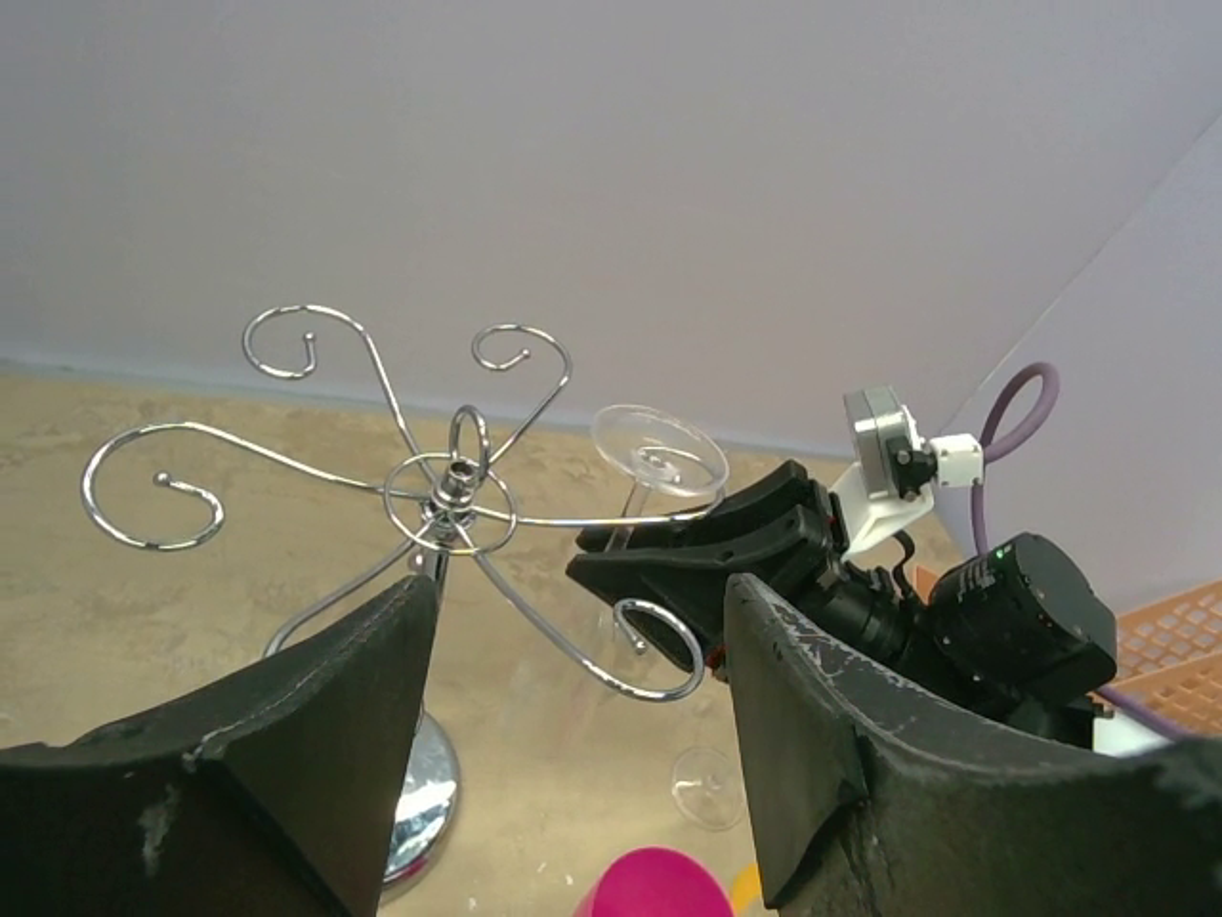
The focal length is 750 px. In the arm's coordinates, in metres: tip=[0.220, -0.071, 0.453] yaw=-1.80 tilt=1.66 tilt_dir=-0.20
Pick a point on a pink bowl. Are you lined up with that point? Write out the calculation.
Pink bowl: pixel (652, 879)
Going straight down, the gripper lands: below the image
Error right in the image ≈ 0.140 m
Error up in the image ≈ 0.057 m
Image right, in the arm's axes = (cos(yaw), sin(yaw)) = (cos(-1.80), sin(-1.80)) = (-0.227, -0.974)
Image up, in the arm's axes = (-sin(yaw), cos(yaw)) = (0.974, -0.227)
Move = error right * image right + error up * image up = 0.140 * (-0.227, -0.974) + 0.057 * (0.974, -0.227) = (0.024, -0.149) m
Target = tip + move = (0.220, -0.071) + (0.024, -0.149) = (0.244, -0.220) m
Distance to move = sqrt(0.024^2 + (-0.149)^2) = 0.151 m
Lined up (within 0.02 m)? 0.151 >= 0.02, so no
